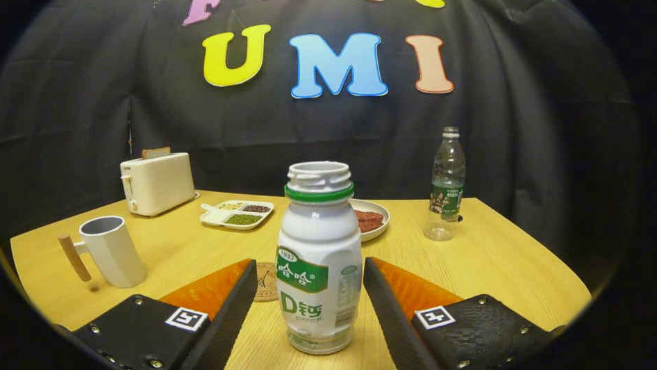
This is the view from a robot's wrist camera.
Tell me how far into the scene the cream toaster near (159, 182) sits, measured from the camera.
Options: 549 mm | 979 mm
549 mm
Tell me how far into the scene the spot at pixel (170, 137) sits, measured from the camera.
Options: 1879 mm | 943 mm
943 mm
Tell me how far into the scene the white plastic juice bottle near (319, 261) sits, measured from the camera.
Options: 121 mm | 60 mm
121 mm
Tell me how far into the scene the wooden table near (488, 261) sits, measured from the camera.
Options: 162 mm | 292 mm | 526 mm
292 mm
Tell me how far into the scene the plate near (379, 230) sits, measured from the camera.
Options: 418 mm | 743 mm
418 mm
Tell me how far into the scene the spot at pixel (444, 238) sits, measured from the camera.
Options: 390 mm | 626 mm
390 mm
